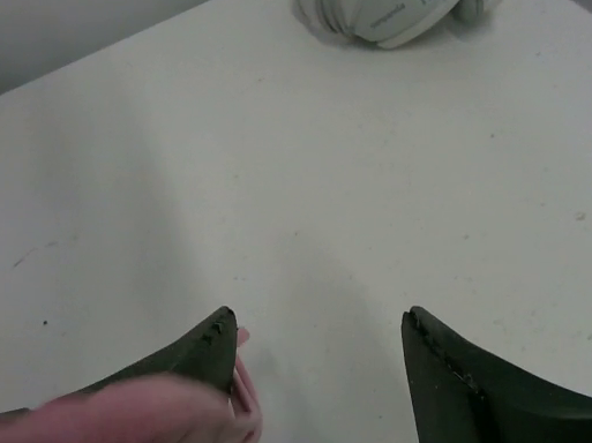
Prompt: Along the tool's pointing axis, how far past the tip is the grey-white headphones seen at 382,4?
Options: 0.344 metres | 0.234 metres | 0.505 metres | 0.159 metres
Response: 0.344 metres

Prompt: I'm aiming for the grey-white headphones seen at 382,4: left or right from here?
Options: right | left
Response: right

